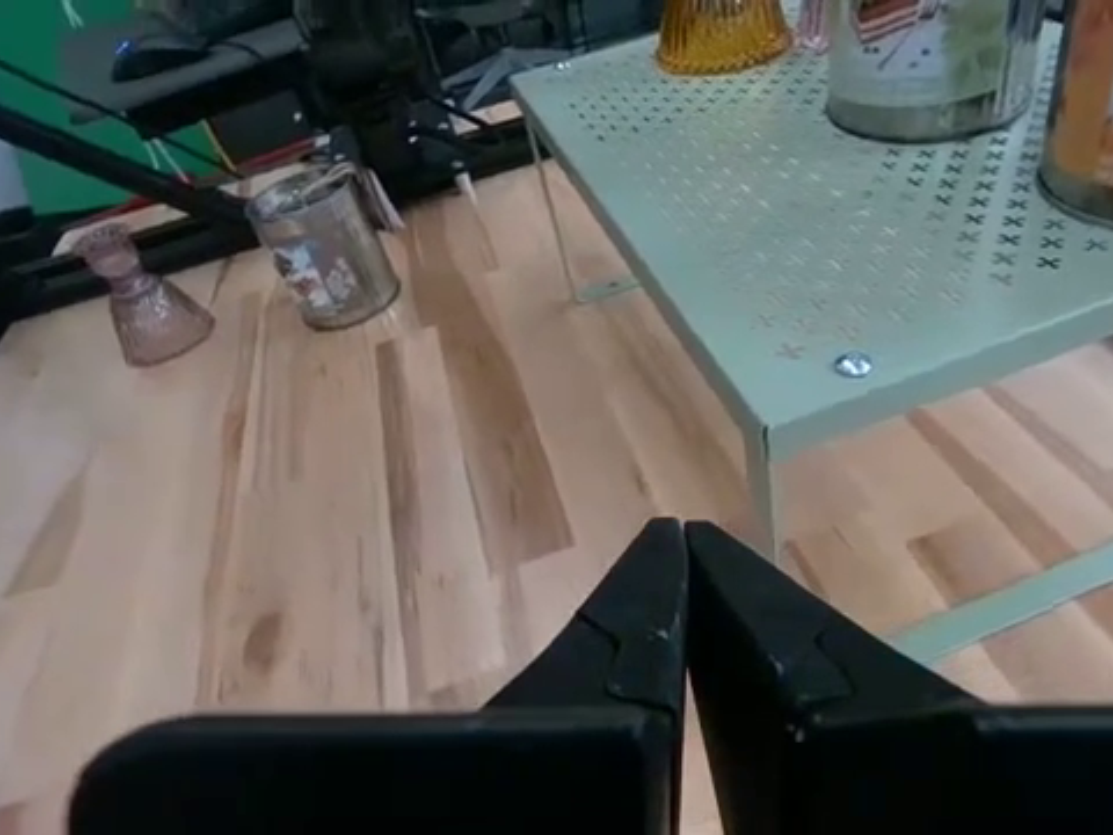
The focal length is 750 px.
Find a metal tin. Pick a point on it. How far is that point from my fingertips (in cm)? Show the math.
Where the fingertips would meet: pixel (694, 546), depth ≈ 10.9 cm
Metal tin: pixel (928, 56), depth ≈ 25.4 cm
Ahead = object depth − fingertip depth = 25.4 − 10.9 = 14.5 cm
Right of the fingertips ≈ 9.4 cm
Down from the fingertips ≈ -14.2 cm
Distance = √(ahead² + right² + down²) = √(14.5² + 9.4² + (-14.2)²) = 22.4 cm
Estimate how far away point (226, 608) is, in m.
0.37
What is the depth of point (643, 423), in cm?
41.4
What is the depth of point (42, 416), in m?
0.53
